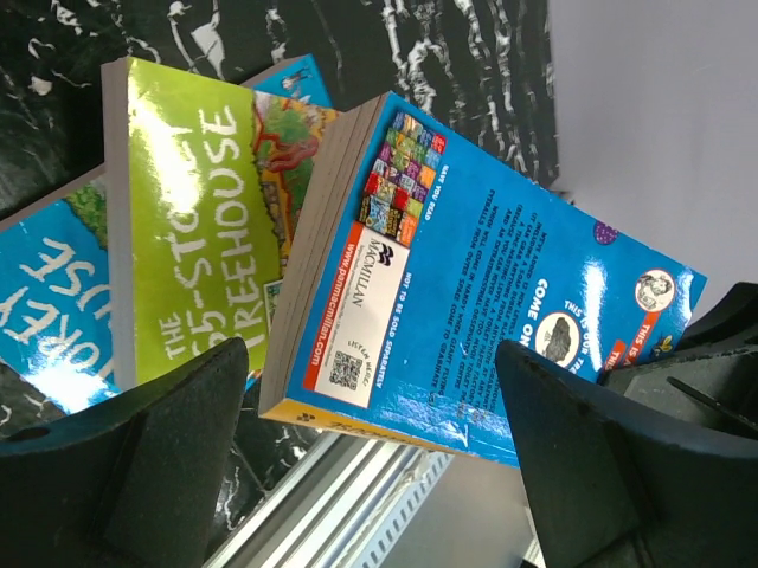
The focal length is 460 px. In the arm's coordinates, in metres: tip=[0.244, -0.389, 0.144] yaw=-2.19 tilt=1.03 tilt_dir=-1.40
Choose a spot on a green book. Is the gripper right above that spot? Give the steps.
Green book: at (203, 226)
Spot straight below the gripper: (319, 331)
Gap right in the image ≈ -0.009 m
Gap up in the image ≈ 0.034 m
Image right, in the arm's axes = (cos(yaw), sin(yaw)) = (cos(-2.19), sin(-2.19)) = (-0.580, -0.814)
Image up, in the arm's axes = (-sin(yaw), cos(yaw)) = (0.814, -0.580)
Move = gap right × image right + gap up × image up = -0.009 × (-0.580, -0.814) + 0.034 × (0.814, -0.580) = (0.033, -0.012) m
Target = tip + move = (0.244, -0.389) + (0.033, -0.012) = (0.277, -0.401) m
Distance to move = √(0.033² + (-0.012)²) = 0.035 m
Lined up (within 0.02 m)? 0.035 ≥ 0.02, so no
